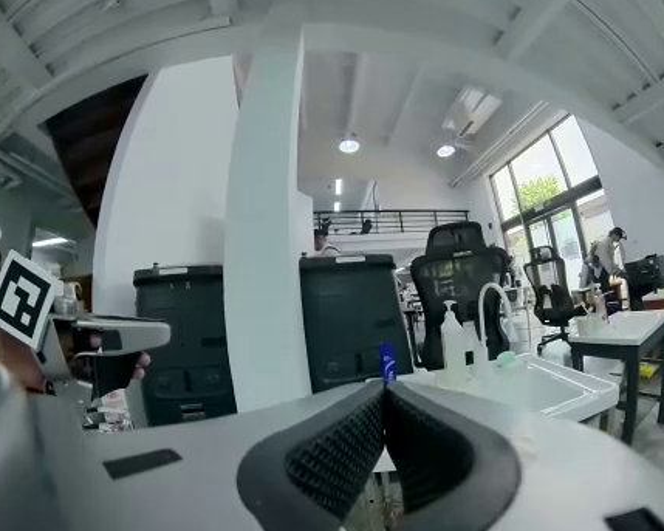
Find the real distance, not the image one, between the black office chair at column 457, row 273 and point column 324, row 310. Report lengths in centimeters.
70.0
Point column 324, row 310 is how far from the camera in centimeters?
105.5
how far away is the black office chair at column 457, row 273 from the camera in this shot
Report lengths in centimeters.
109.3
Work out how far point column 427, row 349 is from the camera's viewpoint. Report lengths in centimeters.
118.9
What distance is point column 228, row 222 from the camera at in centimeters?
76.5
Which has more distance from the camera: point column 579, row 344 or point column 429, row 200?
point column 429, row 200
